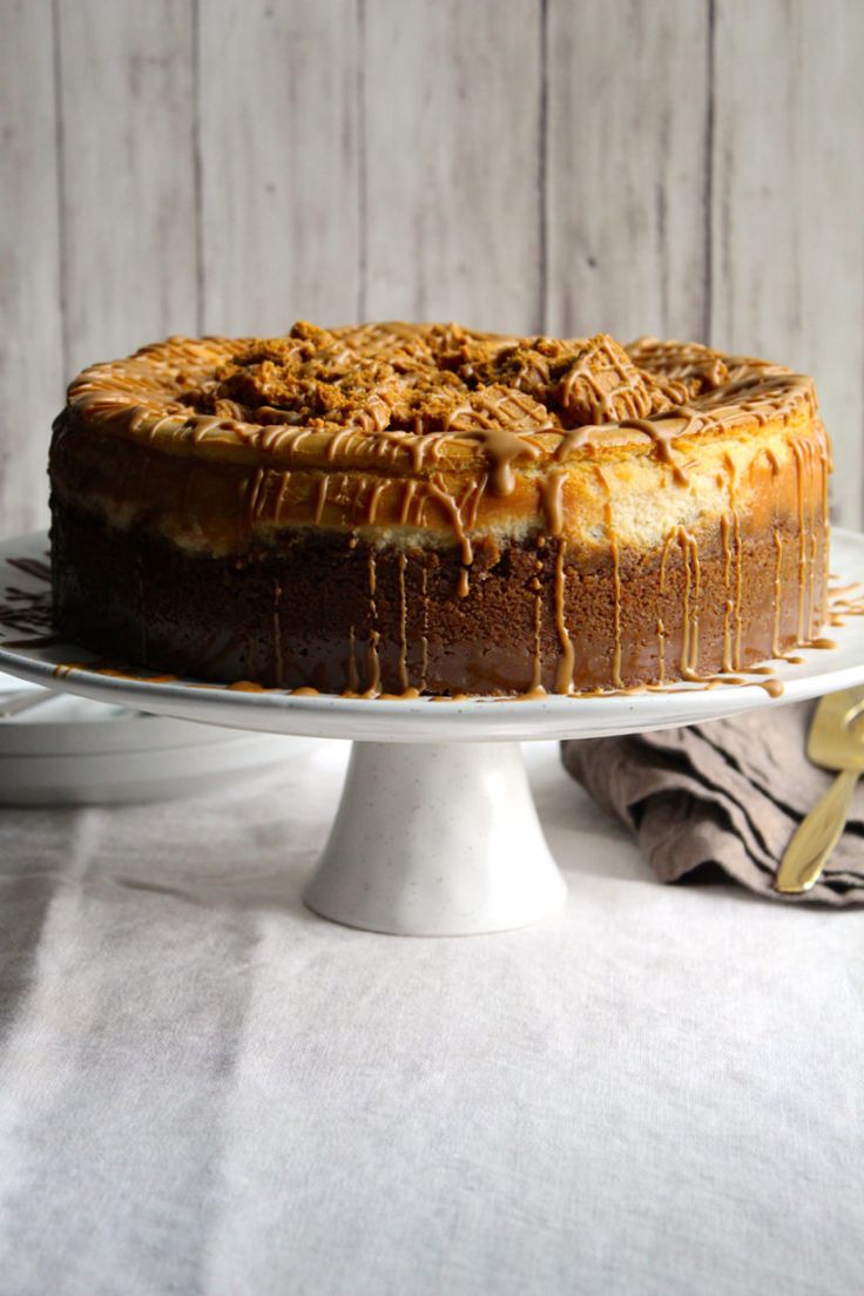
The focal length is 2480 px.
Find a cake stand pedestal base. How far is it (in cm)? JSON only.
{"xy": [437, 844], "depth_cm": 78.1}
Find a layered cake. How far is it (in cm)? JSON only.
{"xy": [439, 511], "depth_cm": 70.3}
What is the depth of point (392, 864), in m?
0.782
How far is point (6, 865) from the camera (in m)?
0.810
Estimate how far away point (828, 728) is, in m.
0.861
